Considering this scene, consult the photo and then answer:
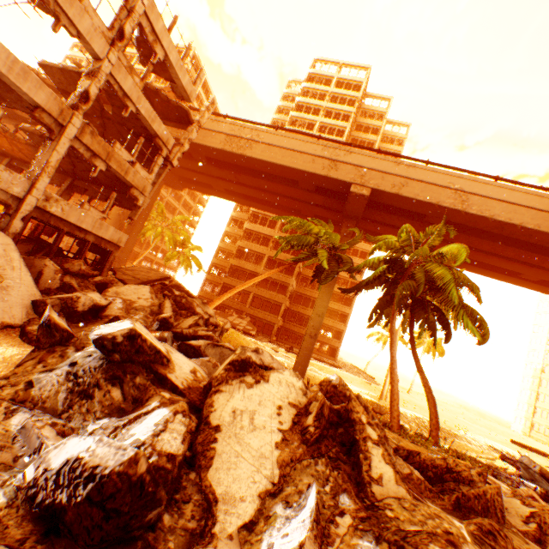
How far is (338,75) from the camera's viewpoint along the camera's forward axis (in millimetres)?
46375

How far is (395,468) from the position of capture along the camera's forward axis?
3.49 metres

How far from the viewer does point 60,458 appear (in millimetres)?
2699

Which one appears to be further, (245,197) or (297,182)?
(245,197)

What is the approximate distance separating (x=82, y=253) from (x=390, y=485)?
1413cm

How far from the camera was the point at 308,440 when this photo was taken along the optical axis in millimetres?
3852

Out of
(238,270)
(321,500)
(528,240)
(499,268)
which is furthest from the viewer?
(238,270)

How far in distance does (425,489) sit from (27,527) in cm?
471

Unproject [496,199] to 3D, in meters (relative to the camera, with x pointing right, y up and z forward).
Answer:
(17.05, 5.77, 21.11)

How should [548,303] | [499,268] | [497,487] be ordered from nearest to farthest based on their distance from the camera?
1. [497,487]
2. [499,268]
3. [548,303]

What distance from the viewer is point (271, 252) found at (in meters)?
40.9

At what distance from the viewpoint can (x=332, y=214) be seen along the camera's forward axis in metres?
30.3

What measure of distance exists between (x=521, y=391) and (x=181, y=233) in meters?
79.9

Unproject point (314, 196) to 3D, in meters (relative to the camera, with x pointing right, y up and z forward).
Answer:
(4.03, 7.92, 27.70)

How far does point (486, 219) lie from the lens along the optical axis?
2142cm

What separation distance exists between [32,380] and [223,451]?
3.05 m

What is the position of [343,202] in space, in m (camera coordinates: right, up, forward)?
(6.74, 7.08, 26.80)

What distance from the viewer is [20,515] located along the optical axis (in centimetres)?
251

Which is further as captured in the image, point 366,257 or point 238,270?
point 366,257

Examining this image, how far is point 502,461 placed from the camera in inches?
738

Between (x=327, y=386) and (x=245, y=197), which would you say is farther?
(x=245, y=197)

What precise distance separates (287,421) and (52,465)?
2837mm

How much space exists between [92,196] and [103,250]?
3.90 metres
